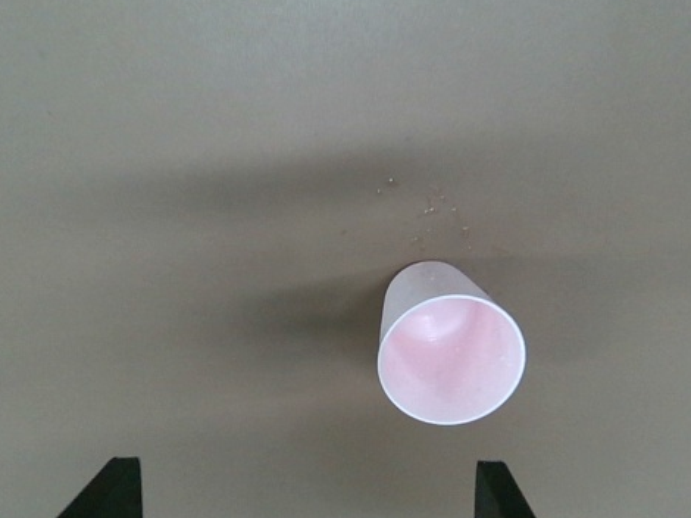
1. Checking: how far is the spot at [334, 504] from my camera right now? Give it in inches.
approx. 16.6 in
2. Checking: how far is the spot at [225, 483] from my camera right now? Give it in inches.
approx. 16.2 in
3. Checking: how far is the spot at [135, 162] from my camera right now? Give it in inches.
approx. 13.1 in
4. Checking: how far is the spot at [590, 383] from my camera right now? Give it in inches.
approx. 15.5 in
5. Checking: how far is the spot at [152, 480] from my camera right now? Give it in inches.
approx. 16.1 in
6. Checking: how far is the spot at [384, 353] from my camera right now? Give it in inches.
approx. 12.3 in
